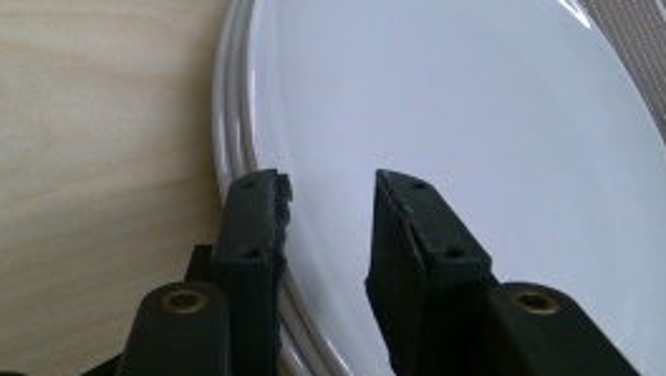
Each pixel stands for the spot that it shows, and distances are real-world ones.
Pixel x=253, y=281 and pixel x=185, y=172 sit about 0.071 meters from each other.
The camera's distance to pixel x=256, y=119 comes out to 0.116 meters.
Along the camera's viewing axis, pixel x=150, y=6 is 0.147 meters out.
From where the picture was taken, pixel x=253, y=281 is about 0.074 meters away.
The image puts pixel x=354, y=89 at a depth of 0.166 meters.
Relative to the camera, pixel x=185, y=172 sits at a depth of 0.138 meters.
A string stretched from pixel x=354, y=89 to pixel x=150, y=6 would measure 0.063 meters.
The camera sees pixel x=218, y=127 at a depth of 0.122 meters.
